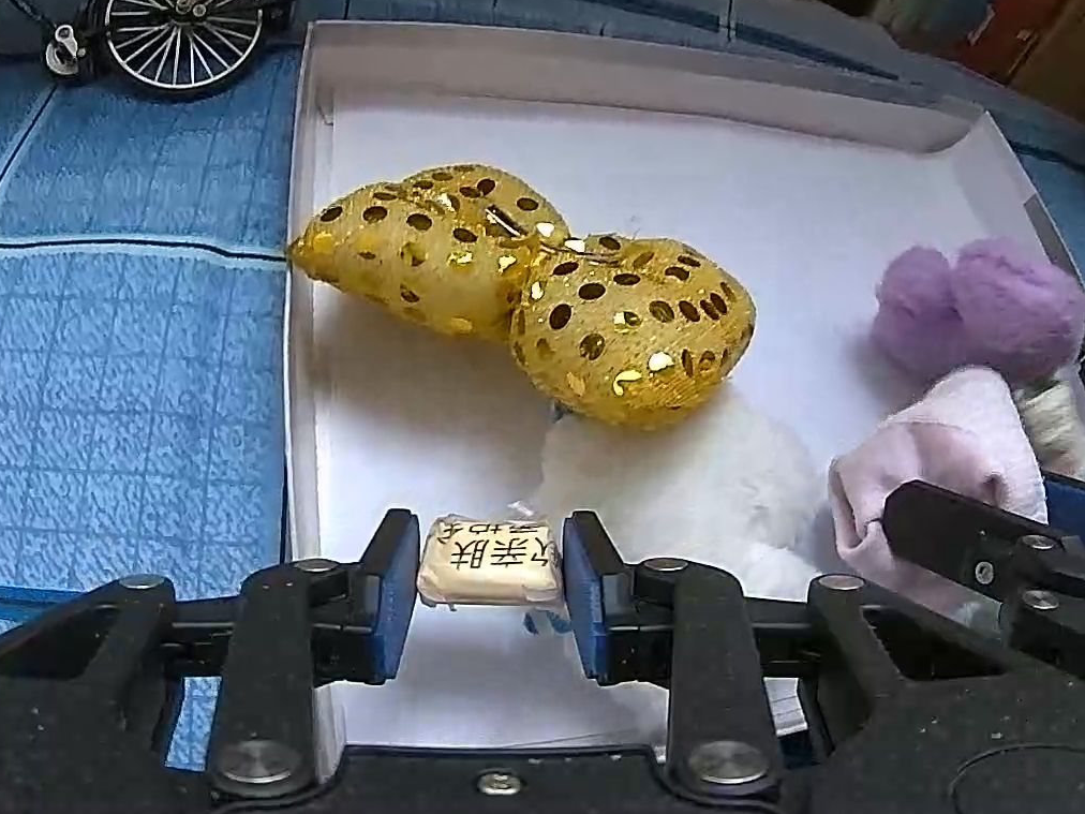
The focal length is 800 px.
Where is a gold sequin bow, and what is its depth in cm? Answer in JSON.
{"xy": [624, 330], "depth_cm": 17.0}
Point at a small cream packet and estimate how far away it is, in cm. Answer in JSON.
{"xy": [476, 562], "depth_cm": 13.8}
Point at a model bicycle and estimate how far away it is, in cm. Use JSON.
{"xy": [183, 11], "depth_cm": 26.4}
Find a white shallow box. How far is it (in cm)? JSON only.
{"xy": [798, 175], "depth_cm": 30.0}
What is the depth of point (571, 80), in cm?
28.2
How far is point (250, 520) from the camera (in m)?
0.19
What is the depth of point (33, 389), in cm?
19.5
